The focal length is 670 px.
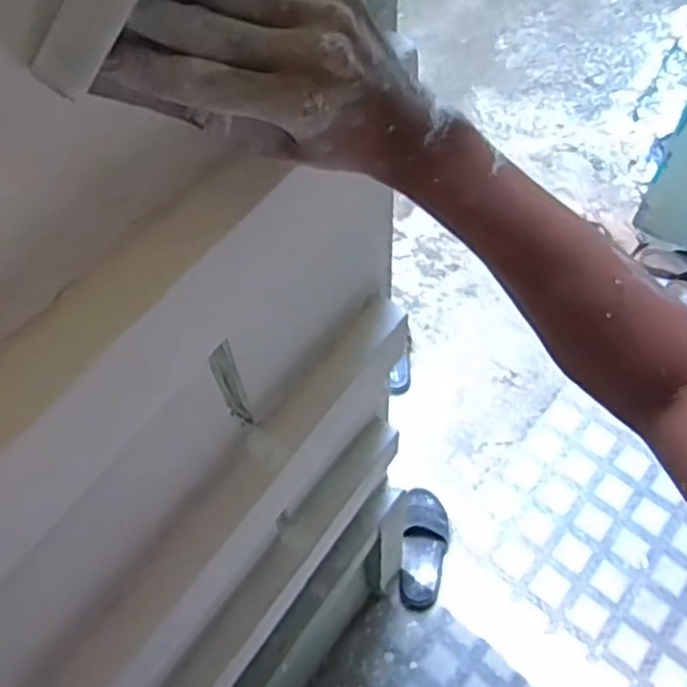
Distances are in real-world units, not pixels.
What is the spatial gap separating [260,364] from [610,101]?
237.2 cm

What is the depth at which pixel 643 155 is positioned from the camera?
94.36 inches

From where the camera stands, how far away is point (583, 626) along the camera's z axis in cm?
148.5

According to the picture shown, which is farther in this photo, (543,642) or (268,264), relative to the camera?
(543,642)

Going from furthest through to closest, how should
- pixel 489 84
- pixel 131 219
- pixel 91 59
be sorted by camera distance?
pixel 489 84
pixel 131 219
pixel 91 59

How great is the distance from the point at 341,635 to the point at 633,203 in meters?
1.63

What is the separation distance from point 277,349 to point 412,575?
3.616 ft

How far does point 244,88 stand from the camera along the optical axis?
0.916 feet

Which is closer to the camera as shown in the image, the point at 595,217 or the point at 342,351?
the point at 342,351

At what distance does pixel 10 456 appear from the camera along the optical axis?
30.7cm

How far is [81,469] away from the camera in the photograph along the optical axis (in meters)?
0.34

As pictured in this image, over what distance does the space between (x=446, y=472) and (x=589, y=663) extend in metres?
0.53

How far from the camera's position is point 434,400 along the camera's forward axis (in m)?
1.85

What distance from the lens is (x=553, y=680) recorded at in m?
1.43

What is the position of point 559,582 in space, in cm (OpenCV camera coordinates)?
(49.8, 55.2, 154.8)

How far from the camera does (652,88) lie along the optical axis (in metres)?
2.57

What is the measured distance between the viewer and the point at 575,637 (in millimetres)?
1460

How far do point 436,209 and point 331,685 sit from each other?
1.33m

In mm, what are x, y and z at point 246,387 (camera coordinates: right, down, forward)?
(-84, 38, 580)

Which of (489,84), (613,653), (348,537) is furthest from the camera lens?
(489,84)

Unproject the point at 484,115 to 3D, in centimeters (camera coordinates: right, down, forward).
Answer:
(52.6, -85.1, 249.8)

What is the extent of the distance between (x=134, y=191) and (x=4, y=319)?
84 millimetres

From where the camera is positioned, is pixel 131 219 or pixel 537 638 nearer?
pixel 131 219
